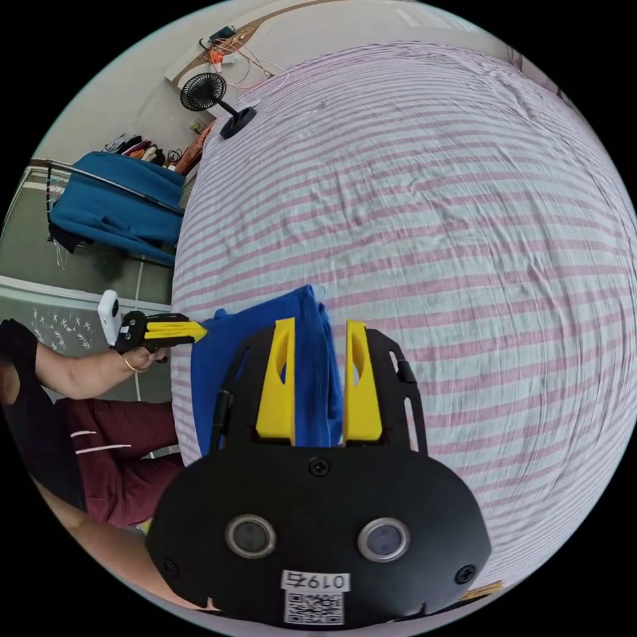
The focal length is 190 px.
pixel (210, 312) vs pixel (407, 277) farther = pixel (210, 312)
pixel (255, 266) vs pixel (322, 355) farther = pixel (255, 266)
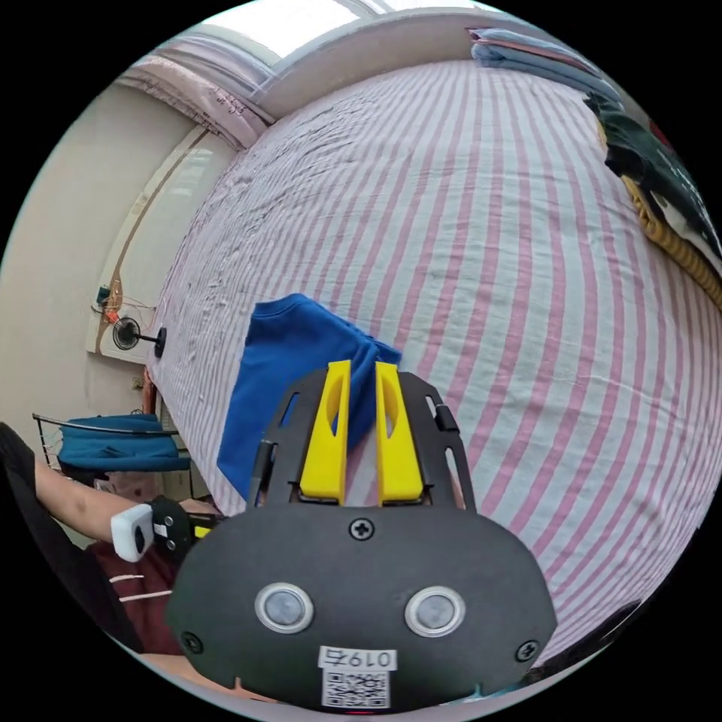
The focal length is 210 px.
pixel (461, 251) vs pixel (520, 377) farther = pixel (461, 251)
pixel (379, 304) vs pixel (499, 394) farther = pixel (379, 304)
